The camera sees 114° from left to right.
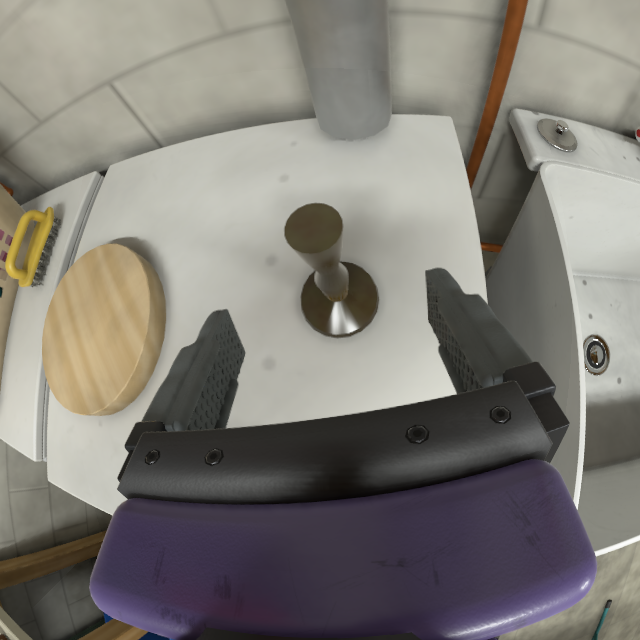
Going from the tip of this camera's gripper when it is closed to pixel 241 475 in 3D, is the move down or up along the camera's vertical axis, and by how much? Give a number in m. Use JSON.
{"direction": "down", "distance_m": 0.034}

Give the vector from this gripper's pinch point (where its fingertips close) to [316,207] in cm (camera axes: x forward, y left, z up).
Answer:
(3.9, 0.7, 6.7)

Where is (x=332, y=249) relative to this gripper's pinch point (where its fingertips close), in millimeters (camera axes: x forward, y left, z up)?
(35, -3, 39)

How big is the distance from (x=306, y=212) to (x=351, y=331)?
0.463ft

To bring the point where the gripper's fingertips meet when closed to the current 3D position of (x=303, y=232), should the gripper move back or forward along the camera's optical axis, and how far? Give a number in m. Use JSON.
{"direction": "forward", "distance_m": 0.036}

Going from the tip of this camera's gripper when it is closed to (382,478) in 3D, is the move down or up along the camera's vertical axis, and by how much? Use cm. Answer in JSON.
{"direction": "down", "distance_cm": 3.1}

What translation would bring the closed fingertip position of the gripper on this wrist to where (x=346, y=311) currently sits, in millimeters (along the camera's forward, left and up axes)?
(147, -20, 5)

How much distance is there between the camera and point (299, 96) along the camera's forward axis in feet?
1.284

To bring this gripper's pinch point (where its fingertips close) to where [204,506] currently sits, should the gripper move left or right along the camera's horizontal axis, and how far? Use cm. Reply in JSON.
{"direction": "left", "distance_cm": 2.7}

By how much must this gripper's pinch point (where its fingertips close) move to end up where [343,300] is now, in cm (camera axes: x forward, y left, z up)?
(14.5, -1.7, 1.5)

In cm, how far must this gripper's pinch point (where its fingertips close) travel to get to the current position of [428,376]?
17.6

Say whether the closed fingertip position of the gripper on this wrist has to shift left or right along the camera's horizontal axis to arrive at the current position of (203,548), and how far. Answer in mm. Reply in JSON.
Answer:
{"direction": "left", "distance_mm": 25}

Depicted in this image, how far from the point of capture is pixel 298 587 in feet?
0.119

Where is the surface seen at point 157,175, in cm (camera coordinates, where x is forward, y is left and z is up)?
(42.6, 25.6, 22.8)

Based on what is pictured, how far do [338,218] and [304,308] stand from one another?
5.54 inches

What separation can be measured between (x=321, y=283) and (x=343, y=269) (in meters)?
0.021

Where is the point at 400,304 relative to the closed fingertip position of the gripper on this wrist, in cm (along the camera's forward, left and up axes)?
(15.7, -7.5, 1.2)

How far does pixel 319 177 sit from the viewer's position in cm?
36.7

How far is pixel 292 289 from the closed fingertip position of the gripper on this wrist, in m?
0.186

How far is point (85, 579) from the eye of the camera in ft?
2.693
